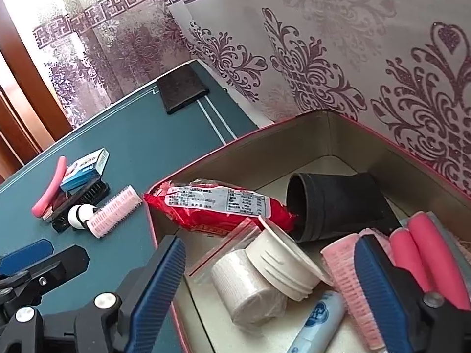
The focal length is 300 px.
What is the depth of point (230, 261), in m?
0.18
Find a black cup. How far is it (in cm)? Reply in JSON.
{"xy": [330, 206], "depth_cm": 19.7}
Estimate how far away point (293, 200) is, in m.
0.23
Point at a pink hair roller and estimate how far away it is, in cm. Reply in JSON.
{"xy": [126, 199], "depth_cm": 31.1}
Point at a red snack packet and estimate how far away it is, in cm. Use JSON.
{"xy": [200, 206], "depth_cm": 20.7}
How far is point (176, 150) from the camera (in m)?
0.39
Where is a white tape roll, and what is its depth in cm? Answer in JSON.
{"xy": [251, 301], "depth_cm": 16.2}
